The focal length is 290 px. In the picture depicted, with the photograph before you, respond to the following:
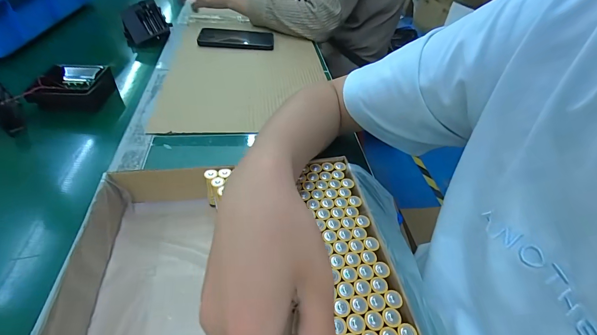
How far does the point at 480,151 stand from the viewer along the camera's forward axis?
9.67 inches

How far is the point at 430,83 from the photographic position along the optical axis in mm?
268

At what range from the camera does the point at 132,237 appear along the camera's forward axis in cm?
29.5

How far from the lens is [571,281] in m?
0.196

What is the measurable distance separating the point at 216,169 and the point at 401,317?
21.7cm

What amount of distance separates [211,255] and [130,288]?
137 mm

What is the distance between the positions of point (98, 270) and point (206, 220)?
10.4cm

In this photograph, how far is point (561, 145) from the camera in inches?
7.51

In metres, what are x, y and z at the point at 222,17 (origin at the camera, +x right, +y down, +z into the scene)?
(-0.198, -0.394, 0.768)

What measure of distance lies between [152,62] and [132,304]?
0.602 meters

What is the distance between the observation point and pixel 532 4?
0.207 metres

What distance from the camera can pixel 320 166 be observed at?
0.326 m

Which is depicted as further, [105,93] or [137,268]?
[105,93]

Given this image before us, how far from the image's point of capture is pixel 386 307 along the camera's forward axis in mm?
222

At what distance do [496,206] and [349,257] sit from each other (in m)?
0.127

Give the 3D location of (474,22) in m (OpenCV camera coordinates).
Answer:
(0.146, -0.120, 0.242)

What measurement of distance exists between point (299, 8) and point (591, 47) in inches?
23.87

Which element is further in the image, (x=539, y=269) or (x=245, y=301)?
(x=539, y=269)

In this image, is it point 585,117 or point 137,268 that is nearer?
point 585,117

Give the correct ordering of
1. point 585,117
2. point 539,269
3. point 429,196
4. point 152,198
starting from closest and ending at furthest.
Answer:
point 585,117, point 539,269, point 152,198, point 429,196

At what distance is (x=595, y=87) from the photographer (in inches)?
6.91

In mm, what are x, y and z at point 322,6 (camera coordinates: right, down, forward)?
(55, -369, 671)

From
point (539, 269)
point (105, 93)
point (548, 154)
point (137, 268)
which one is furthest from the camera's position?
point (105, 93)
